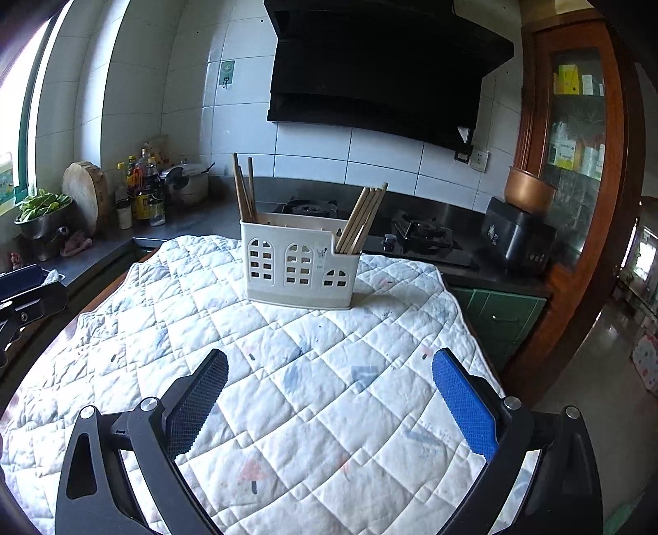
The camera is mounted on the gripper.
Question: Work out how far the point at 429,102 is from the camera's viewpoint. In centimeters, please.
Answer: 79.3

Question: What's the distance to the gas hob @ 415,239 from the camera position? In centimeters, please.
Answer: 86.2

Question: How far is the gas hob @ 415,239 to the point at 347,266? In centimeters, please.
Answer: 55.3

Question: camera to the point at 401,292 longer than camera to the point at 333,163? True or false?
Answer: False.

Question: Looking at this photo, what's the depth of the point at 277,382? In centimeters, please.
Answer: 29.6

Question: Length of the straight line joining the point at 401,292 and the point at 333,163? In centimeters, please.
Answer: 77.0

Question: Can you tell how far the point at 318,198 is from the camera? In centimeters, please.
Answer: 110.4

Question: The point at 443,245 is how far from the camera? In centimeters, please.
Answer: 86.0

